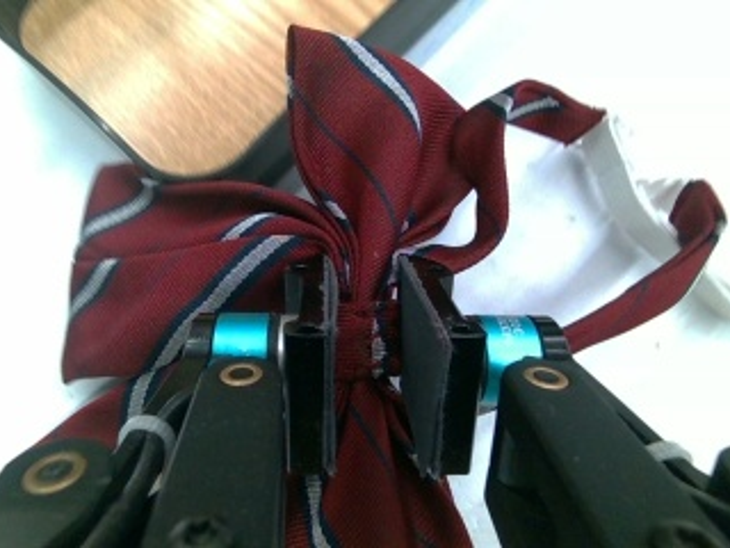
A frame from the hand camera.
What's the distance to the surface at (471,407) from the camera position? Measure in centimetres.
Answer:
7.8 centimetres
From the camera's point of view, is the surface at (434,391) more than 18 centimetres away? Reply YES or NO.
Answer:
NO
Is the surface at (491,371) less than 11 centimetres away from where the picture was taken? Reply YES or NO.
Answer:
YES
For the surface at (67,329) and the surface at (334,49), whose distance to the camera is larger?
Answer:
the surface at (67,329)
